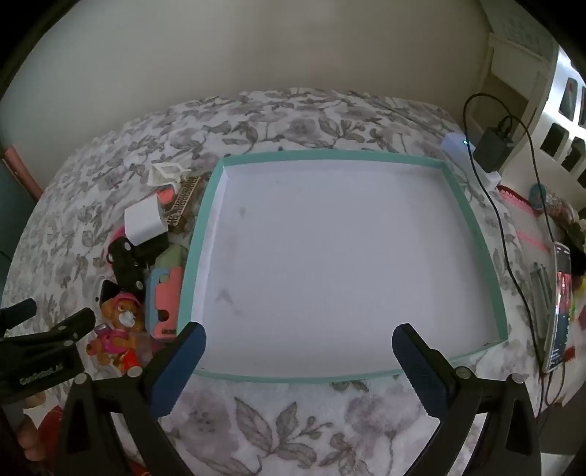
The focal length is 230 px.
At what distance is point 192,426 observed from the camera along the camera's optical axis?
0.466 ft

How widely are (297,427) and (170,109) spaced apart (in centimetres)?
67.8

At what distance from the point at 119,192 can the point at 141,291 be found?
0.226 metres

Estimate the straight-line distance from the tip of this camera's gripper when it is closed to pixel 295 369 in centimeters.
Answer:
6.4

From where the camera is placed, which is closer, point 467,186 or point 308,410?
point 308,410

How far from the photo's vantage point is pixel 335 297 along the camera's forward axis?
19.1 centimetres

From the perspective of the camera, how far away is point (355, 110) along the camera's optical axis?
0.341 metres

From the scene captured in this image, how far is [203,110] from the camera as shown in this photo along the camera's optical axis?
0.385 metres

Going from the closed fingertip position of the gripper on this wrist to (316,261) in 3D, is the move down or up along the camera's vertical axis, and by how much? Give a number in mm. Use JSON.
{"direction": "up", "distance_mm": 33}

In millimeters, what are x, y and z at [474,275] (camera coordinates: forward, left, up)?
(189, -192, -19)

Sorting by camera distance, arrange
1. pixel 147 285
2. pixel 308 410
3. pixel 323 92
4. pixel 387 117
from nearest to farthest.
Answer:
pixel 308 410 < pixel 147 285 < pixel 387 117 < pixel 323 92

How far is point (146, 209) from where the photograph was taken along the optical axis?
7.34 inches

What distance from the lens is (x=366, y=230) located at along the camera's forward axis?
0.219 metres

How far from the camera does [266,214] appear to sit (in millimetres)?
234

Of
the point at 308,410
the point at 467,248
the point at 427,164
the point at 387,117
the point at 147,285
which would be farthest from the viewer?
the point at 387,117

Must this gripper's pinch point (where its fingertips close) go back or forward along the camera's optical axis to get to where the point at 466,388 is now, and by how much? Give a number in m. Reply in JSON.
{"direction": "back", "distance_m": 0.078}

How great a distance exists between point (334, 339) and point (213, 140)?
0.337m

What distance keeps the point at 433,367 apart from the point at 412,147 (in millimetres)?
335

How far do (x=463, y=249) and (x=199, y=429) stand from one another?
0.322 metres

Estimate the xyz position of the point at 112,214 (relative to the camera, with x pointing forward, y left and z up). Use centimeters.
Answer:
(26.3, 29.2, 7.0)

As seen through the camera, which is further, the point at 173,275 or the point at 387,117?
the point at 387,117

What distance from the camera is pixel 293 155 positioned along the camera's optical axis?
243 mm

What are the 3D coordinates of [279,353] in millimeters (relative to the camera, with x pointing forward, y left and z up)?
(172, 14, -78)

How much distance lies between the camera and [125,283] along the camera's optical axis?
185 millimetres

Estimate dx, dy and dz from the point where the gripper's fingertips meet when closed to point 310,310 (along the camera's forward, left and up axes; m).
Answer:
(0.058, -0.010, -0.007)

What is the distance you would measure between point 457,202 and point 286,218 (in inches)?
8.22

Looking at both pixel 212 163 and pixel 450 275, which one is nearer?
pixel 450 275
